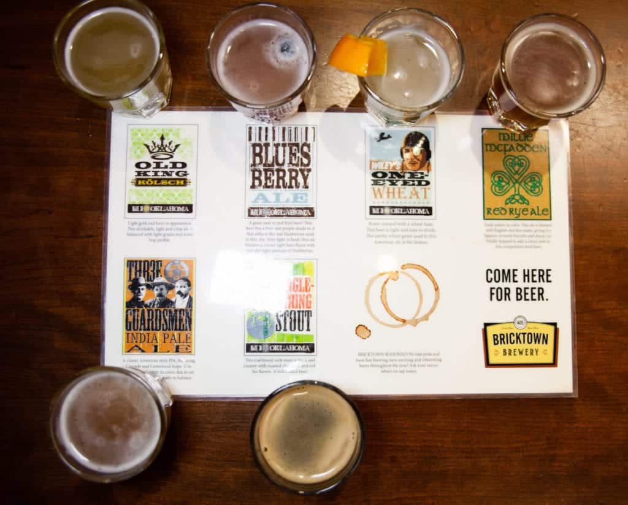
How far is the stout glass with dark beer @ x=307, y=437 from where the picture was taken?
a) 788 millimetres
b) 1313 millimetres
c) 284 millimetres
d) 473 millimetres
d
the stout glass with dark beer @ x=307, y=437 how wide
a) 73 millimetres
b) 108 millimetres
a
For a 200 millimetres opening, is the glass rim @ x=73, y=461 narrow enough?
a) No
b) Yes
b
